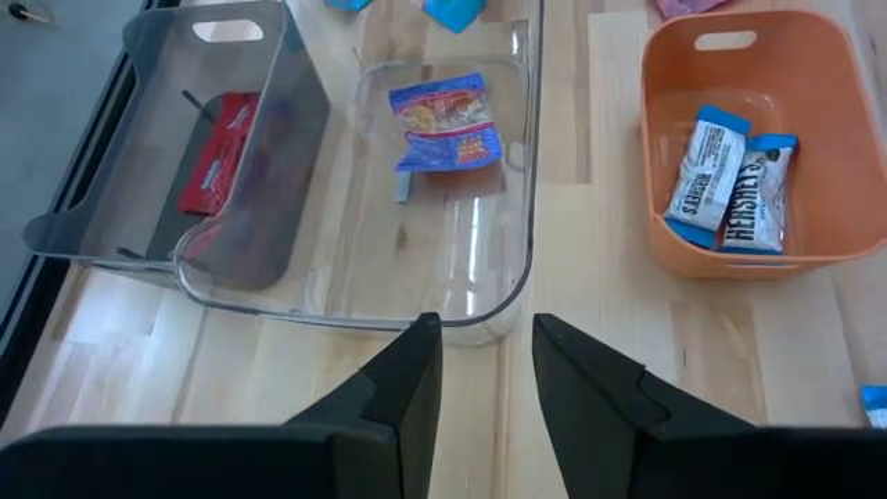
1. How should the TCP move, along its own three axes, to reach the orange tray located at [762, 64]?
18.8 centimetres to the right, then 7.2 centimetres up, then 20.8 centimetres forward
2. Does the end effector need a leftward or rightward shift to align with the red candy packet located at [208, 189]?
left
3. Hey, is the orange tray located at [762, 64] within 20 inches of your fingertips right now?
yes
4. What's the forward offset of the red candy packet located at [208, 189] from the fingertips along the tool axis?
24.6 centimetres
